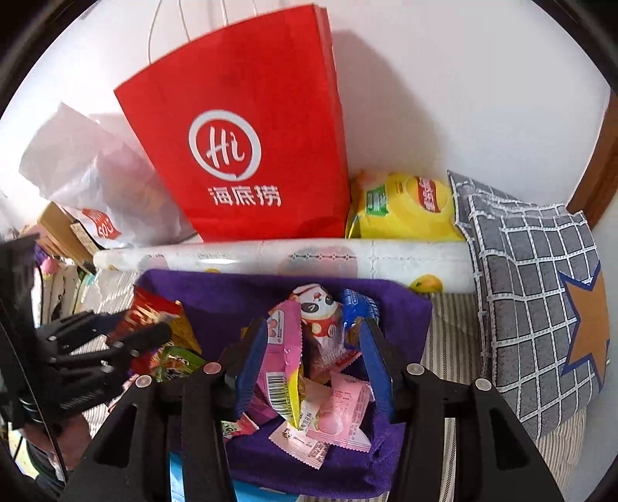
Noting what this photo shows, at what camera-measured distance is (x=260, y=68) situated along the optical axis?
0.13 m

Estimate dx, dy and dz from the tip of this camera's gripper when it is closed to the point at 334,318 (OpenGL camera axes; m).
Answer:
(0.017, -0.012, -0.073)

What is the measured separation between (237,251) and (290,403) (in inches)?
7.01

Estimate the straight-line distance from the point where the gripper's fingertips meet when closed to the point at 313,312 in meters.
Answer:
0.07

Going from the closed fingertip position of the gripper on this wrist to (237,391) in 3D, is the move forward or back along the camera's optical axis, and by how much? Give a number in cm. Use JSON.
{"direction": "back", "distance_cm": 6.2}

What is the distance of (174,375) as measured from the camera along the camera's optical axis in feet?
0.59

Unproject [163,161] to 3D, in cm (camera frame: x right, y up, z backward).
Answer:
(-18.0, 12.1, -22.3)

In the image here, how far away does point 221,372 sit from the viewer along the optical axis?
7.2 cm

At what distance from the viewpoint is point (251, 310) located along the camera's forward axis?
0.26 m

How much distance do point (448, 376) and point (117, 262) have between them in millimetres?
509

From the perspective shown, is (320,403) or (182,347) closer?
(320,403)

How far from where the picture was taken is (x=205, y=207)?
285 millimetres

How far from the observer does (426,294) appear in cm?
25.1

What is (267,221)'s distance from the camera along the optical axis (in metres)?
0.28

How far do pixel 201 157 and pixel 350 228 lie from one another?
188mm

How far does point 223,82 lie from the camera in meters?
0.14

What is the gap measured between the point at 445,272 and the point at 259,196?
0.718 ft

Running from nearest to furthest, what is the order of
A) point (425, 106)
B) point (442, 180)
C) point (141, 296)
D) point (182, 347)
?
point (141, 296), point (182, 347), point (425, 106), point (442, 180)

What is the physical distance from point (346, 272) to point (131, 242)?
1.126 ft

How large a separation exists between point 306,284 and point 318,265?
22mm

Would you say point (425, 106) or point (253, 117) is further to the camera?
point (425, 106)

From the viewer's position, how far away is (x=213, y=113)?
0.17 metres

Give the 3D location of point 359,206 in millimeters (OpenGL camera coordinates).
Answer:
(55, 69, -279)

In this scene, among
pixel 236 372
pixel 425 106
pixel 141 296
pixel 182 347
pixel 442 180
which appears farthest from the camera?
pixel 442 180

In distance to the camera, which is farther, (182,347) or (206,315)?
(206,315)

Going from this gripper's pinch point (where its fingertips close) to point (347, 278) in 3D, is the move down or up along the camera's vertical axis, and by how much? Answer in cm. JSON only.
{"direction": "up", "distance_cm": 2.1}

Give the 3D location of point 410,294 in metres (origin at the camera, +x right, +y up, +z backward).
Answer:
(0.096, -0.031, -0.222)
